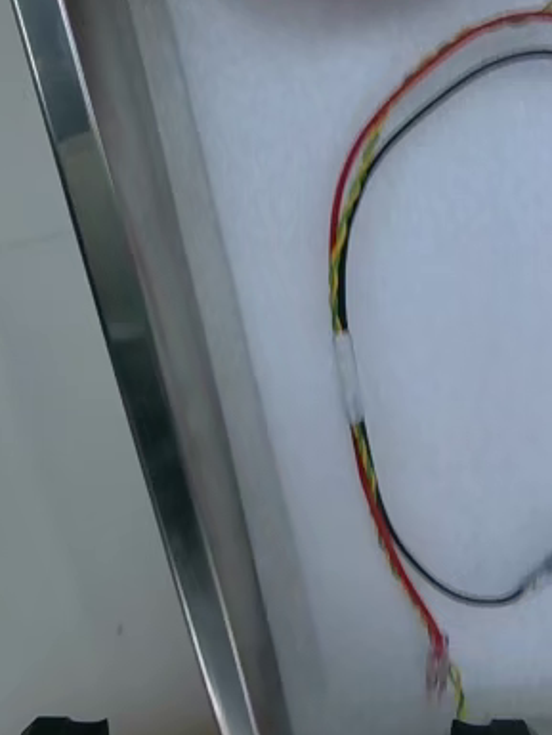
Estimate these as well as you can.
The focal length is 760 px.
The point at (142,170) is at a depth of 0.184 meters.
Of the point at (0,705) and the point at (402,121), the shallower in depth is the point at (402,121).
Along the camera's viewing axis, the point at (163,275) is 0.189 meters out.
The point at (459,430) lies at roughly 0.199 meters from the camera.
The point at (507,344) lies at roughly 0.192 meters from the camera.
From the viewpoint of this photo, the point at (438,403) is 0.198 meters away.
